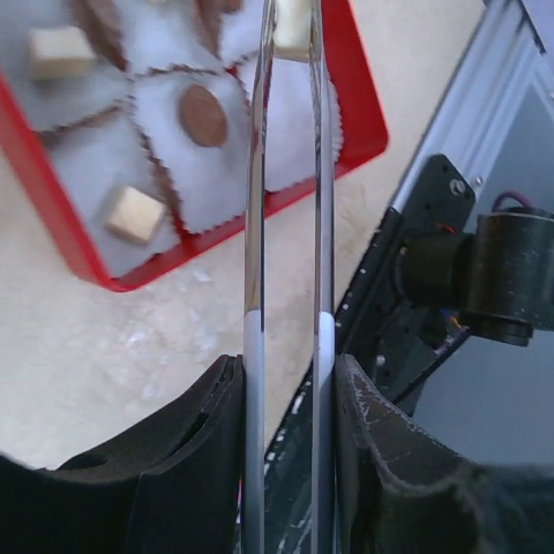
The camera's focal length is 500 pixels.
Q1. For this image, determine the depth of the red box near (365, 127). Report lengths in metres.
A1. 0.332 metres

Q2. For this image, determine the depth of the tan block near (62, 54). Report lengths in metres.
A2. 0.233 metres

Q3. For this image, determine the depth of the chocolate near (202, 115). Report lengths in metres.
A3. 0.290 metres

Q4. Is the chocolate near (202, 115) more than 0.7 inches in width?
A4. yes

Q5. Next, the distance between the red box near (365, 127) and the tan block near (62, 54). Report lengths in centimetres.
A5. 18.2 centimetres

